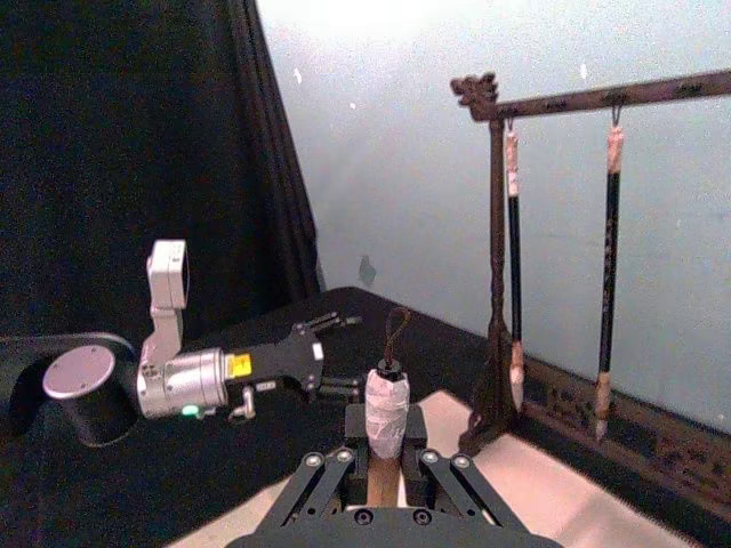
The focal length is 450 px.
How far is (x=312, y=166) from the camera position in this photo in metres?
0.984

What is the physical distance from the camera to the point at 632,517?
0.372 metres

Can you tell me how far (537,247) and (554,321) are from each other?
0.101 meters

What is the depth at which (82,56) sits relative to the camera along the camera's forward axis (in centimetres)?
79.6

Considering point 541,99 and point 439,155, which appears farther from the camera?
point 439,155

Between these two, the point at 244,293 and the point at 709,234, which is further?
the point at 244,293

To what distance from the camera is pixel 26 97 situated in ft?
2.498

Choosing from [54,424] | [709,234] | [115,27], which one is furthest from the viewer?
[115,27]

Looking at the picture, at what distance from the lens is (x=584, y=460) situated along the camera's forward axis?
17.14 inches

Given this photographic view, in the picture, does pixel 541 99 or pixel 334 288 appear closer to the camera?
pixel 541 99

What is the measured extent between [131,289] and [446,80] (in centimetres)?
72.1

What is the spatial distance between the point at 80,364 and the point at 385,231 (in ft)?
1.818

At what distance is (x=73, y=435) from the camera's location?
62.1 centimetres

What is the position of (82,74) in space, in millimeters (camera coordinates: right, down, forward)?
(-504, -360, 801)

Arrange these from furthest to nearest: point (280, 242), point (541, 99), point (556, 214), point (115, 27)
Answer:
point (280, 242), point (115, 27), point (556, 214), point (541, 99)

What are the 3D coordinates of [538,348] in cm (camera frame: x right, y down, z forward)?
(24.4, 10.3, 62.4)

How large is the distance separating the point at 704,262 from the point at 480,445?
28.0cm

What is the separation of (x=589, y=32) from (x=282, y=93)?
2.271 feet

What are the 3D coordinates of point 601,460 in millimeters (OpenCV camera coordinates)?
(230, 180, 430)

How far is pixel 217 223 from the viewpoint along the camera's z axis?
3.236 ft

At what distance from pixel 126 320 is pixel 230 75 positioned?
0.554 meters

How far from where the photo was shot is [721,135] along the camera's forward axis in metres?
0.379

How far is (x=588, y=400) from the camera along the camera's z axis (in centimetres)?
37.8
